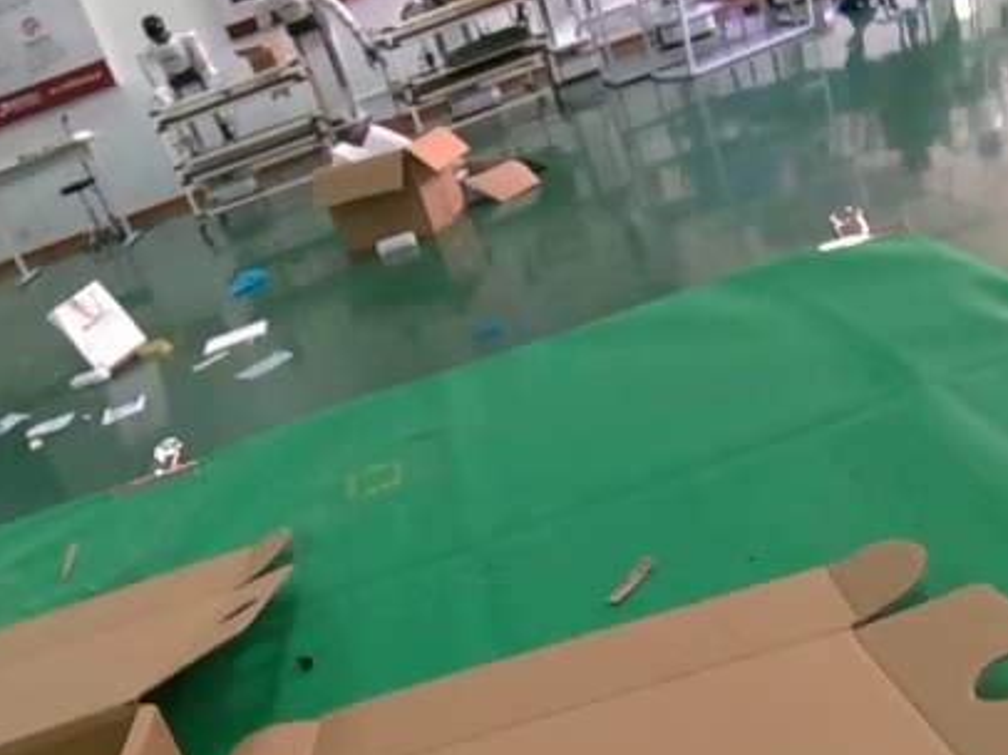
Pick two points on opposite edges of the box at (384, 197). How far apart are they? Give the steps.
True span ≈ 60.4 cm
Edges: (334, 215), (458, 173)
Span in the image = √((458 - 334)² + (215 - 173)²) = 131 px
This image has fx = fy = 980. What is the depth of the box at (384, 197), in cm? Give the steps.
Depth = focal length × true span / span in the image = 980 × 60.4 / 131 = 451.8 cm
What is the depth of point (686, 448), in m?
0.57
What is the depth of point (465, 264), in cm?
407.2
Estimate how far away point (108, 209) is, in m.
7.02
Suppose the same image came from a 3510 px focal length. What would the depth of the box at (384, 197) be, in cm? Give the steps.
Depth = focal length × true span / span in the image = 3510 × 60.4 / 131 = 1618.4 cm
